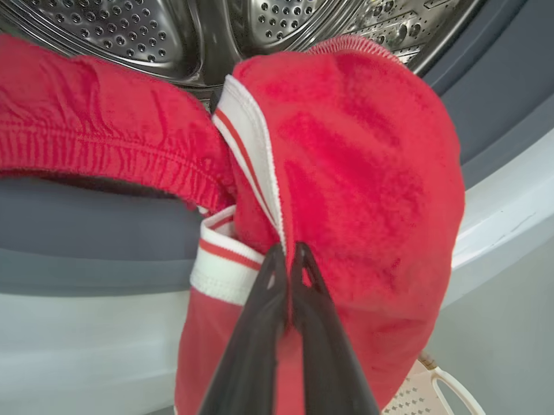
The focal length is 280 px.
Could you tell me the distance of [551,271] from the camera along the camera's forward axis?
542mm

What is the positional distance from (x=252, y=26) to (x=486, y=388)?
0.606 meters

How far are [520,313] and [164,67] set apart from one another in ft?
2.308

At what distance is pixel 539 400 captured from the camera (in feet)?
1.260

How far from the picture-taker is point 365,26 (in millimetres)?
336

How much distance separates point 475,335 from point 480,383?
0.236ft

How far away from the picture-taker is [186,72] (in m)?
0.383

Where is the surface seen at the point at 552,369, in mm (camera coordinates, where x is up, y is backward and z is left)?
(-266, -415, -448)

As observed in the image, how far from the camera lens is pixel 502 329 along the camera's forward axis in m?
0.452

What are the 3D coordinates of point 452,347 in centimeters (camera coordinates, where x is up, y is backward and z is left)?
(-22.2, -42.7, -27.6)

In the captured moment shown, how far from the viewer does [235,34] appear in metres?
0.359

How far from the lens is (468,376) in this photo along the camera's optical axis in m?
0.401

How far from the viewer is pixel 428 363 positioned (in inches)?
11.29

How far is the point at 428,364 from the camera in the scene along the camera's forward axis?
0.938 feet

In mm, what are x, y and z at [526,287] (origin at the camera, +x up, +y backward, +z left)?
(-158, -510, -486)
